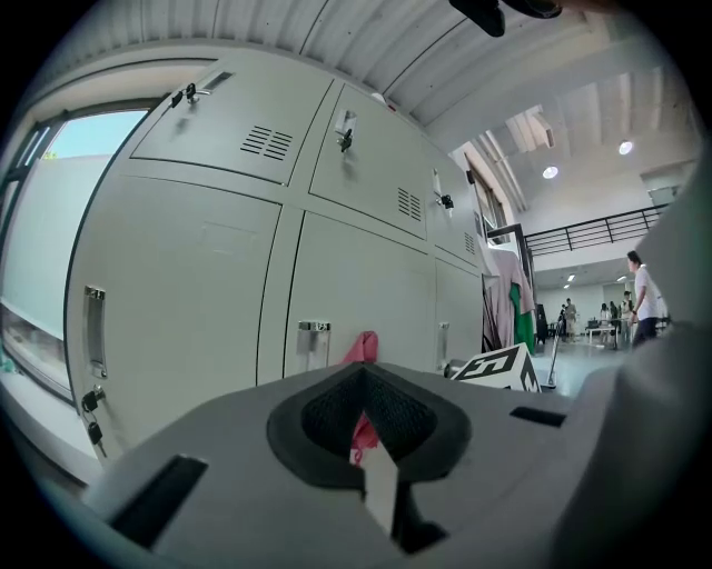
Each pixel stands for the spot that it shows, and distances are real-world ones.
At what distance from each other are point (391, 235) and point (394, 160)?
20.1cm

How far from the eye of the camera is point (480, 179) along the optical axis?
125.90 inches

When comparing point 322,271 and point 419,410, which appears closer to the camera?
point 419,410

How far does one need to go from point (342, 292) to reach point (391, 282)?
0.307 ft

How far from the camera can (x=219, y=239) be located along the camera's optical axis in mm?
158

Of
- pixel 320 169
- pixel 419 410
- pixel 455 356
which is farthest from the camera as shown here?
pixel 455 356

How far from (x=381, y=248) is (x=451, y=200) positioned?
0.920ft

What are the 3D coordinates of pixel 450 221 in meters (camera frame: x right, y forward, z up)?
(0.262, 0.427, 0.175)

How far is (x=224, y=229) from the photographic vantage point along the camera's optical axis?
0.162m

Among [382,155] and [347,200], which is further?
[382,155]

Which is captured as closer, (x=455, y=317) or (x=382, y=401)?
(x=382, y=401)

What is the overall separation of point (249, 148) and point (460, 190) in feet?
2.103

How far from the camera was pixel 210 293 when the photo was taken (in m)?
0.149

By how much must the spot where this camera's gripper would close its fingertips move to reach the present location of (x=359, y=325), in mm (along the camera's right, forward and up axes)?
(-5, 133, -9)

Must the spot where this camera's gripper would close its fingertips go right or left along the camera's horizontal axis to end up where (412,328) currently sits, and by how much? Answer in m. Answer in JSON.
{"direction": "right", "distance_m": 0.094}

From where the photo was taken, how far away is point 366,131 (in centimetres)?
30.1

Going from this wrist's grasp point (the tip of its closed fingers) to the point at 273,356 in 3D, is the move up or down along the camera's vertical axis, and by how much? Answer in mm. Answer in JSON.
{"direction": "down", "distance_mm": 33}

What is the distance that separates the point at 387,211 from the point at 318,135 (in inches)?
7.53

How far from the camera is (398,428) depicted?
0.070 meters

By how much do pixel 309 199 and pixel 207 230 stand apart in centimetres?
14.0

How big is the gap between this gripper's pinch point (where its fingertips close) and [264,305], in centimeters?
13.8

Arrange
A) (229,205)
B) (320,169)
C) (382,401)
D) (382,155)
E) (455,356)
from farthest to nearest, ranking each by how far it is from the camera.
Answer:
1. (455,356)
2. (382,155)
3. (320,169)
4. (229,205)
5. (382,401)

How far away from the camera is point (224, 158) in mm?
160

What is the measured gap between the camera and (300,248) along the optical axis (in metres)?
0.209

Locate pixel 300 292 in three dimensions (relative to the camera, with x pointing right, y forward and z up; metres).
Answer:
(-0.071, 0.204, -0.012)

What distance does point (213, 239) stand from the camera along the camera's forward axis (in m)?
0.154

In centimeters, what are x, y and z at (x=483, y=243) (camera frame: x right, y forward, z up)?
(88.9, 101.1, 27.7)
